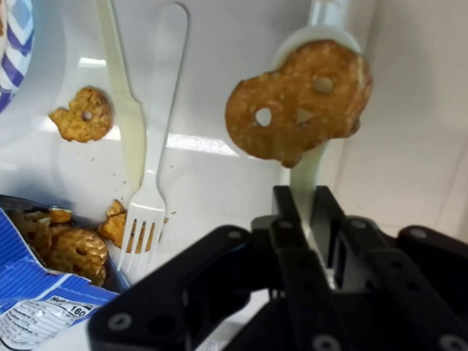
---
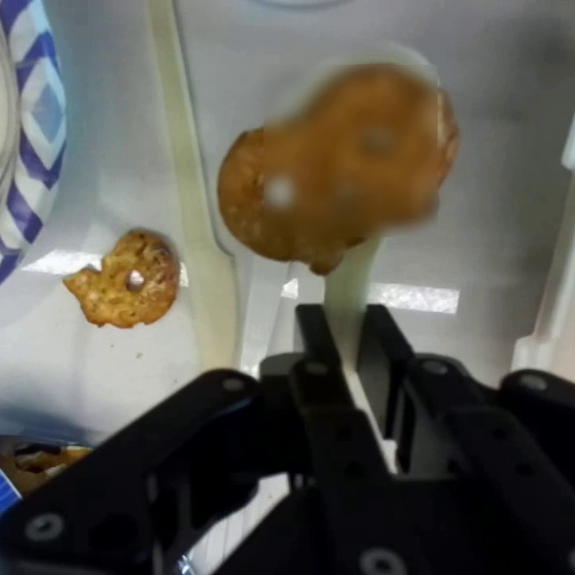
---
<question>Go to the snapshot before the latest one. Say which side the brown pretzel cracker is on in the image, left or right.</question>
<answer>Right.</answer>
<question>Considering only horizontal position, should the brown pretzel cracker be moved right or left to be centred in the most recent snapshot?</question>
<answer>Right.</answer>
